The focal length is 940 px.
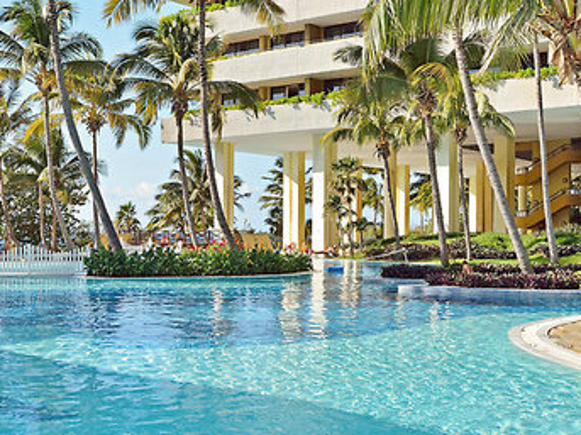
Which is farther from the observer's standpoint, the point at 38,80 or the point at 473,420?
the point at 38,80

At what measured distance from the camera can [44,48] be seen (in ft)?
105

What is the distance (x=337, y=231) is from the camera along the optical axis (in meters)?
44.9

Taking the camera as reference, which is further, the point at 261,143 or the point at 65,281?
the point at 261,143

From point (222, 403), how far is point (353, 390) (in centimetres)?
163

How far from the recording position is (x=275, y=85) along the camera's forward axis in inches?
1689

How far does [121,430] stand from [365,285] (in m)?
18.1

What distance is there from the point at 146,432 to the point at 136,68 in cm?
2516

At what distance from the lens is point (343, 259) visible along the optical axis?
1532 inches

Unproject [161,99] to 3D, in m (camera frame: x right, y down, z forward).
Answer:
(-4.58, -4.20, 33.08)

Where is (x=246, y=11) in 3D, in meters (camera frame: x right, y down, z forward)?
(-1.82, -8.53, 38.40)

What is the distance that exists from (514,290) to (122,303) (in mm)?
8652

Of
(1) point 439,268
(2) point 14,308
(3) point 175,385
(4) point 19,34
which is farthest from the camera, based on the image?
(4) point 19,34

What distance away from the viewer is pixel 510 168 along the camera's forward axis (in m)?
40.7

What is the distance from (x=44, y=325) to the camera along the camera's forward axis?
1695 cm

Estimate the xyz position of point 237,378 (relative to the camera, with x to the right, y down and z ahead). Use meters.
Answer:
(-0.65, 1.93, 11.65)

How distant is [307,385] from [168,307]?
9.44m

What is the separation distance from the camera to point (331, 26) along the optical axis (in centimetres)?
4118

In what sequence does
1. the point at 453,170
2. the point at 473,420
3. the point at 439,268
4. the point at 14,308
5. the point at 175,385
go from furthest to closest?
the point at 453,170
the point at 439,268
the point at 14,308
the point at 175,385
the point at 473,420

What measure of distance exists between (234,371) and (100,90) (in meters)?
27.6

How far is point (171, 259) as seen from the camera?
2675 cm

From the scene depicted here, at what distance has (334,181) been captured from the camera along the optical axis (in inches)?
1804
